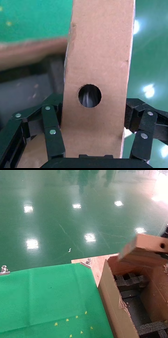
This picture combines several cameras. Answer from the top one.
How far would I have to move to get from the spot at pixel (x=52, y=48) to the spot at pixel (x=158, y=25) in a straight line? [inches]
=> 21 inches
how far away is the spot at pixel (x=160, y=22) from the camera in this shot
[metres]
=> 0.70 metres
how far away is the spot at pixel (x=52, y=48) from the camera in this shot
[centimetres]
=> 43 centimetres
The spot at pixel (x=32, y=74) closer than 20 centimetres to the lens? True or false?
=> False
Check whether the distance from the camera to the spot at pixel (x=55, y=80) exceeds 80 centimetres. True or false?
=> False
